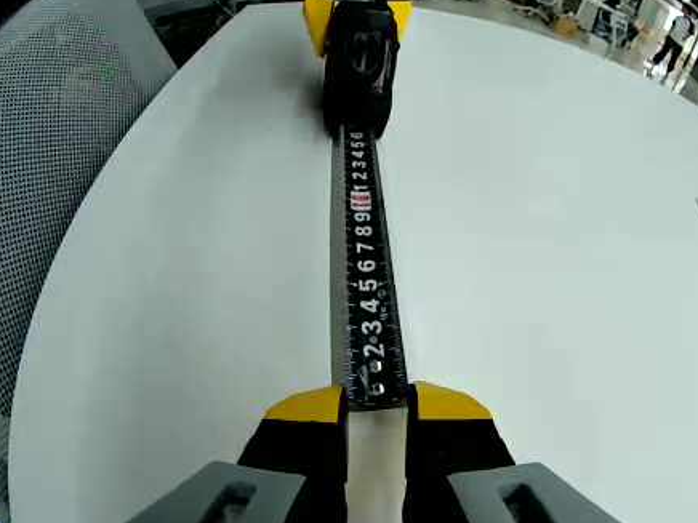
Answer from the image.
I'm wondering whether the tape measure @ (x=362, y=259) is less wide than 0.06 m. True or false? True
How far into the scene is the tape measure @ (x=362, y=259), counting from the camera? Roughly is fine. Around 16 cm
